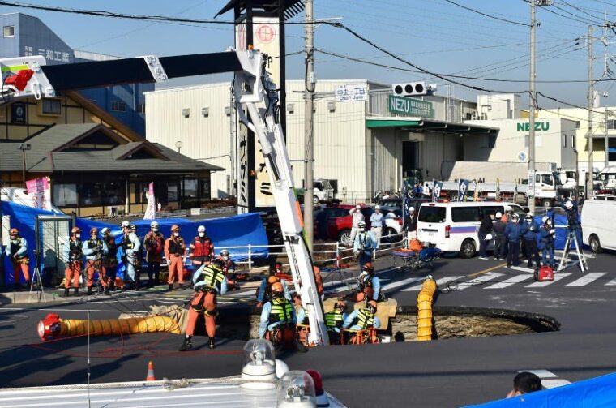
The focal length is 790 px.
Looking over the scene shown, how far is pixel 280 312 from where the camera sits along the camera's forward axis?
13938mm

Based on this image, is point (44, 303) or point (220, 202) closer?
point (44, 303)

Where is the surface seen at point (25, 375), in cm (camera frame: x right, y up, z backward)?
(-417, -252, -1172)

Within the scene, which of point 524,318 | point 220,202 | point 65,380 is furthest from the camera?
point 220,202

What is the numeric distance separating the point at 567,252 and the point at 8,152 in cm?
2485

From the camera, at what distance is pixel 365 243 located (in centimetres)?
2108

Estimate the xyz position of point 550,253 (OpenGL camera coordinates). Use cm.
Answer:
(762, -155, -2495)

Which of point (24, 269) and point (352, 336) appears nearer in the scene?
point (352, 336)

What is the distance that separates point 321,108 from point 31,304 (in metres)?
40.5

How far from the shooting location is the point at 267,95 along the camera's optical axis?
574 inches

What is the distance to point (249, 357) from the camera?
7.29 metres

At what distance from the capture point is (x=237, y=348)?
45.4 ft

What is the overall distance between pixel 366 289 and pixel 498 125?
5324 cm

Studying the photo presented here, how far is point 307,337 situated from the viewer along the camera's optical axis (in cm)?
1498

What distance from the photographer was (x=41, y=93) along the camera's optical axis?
10859 mm

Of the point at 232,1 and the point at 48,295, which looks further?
the point at 232,1

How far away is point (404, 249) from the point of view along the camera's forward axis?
2603cm

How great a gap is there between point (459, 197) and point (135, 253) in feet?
68.2

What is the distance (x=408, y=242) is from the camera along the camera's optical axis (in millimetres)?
28094

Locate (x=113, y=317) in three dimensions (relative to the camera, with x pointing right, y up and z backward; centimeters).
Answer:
(-414, -241, -1688)

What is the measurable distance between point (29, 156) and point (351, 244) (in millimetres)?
17812

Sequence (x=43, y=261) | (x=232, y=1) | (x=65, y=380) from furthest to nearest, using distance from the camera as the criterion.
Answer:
(x=232, y=1) > (x=43, y=261) > (x=65, y=380)

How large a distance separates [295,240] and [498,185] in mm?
38544
